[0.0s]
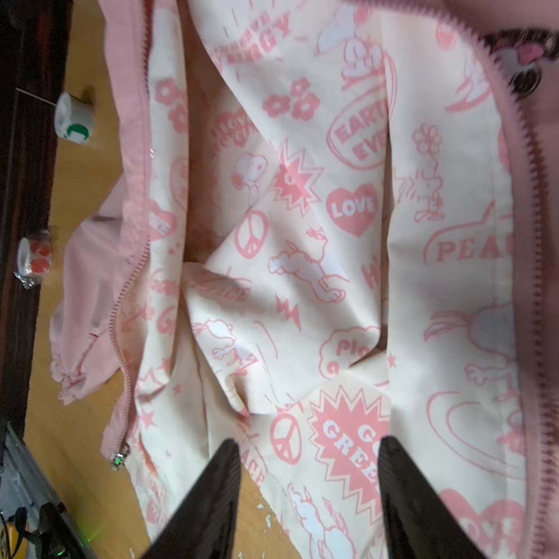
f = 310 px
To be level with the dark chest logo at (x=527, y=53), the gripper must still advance 11.1 centimetres.
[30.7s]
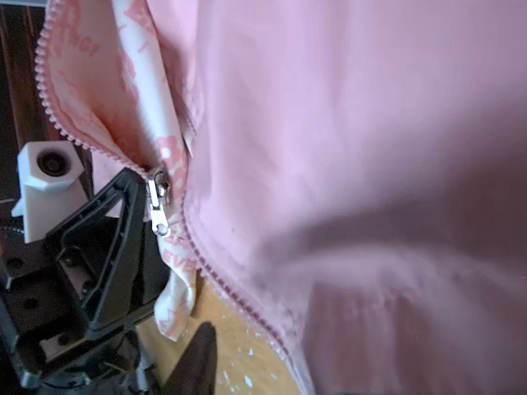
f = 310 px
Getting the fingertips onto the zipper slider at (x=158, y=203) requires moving 5.0 centimetres to the left, 0.2 centimetres up and 6.4 centimetres forward.
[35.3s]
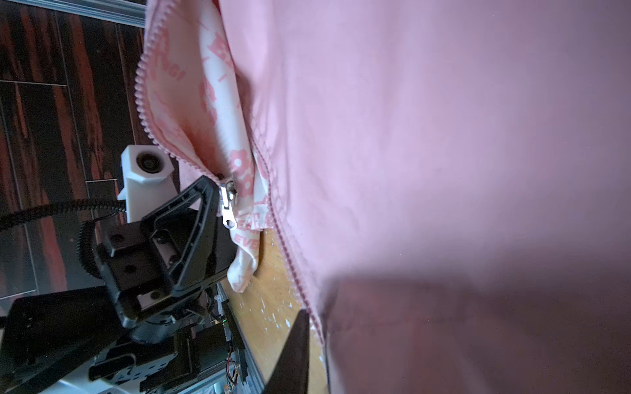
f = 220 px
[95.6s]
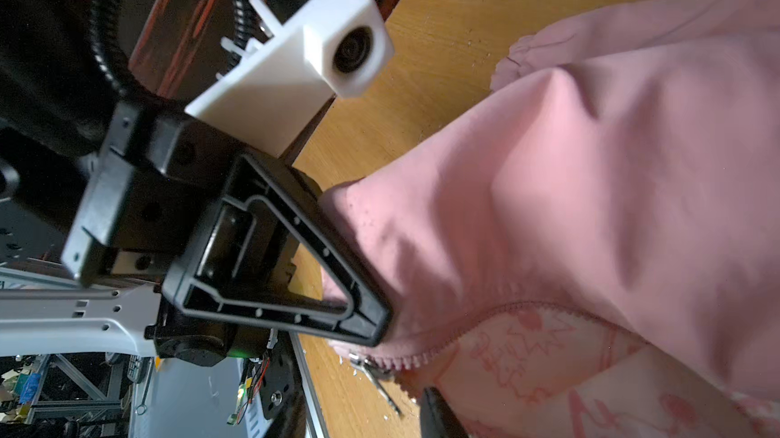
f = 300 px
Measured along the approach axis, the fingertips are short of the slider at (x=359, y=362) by 1.8 centimetres.
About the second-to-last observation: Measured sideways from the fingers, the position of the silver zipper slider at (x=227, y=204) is 6.0 centimetres to the left.
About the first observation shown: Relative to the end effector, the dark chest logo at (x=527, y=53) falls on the right.
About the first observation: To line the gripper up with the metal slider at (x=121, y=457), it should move 19.2 centimetres to the left and 22.3 centimetres down.
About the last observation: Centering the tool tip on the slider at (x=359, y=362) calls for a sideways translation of 0.2 centimetres to the right.
